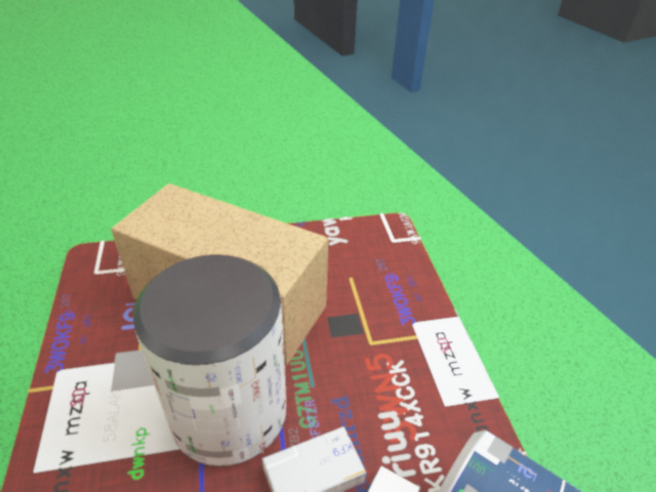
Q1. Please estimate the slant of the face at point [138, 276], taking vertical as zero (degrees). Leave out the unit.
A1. 0

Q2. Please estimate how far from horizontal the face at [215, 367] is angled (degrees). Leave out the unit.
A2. 89

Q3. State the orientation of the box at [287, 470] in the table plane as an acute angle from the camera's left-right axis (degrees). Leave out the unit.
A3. 23

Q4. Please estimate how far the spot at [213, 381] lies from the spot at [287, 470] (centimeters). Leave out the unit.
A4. 8.5

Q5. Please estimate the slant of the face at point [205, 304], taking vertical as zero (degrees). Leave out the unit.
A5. 90

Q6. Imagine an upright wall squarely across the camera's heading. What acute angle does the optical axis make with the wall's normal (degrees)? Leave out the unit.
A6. 42

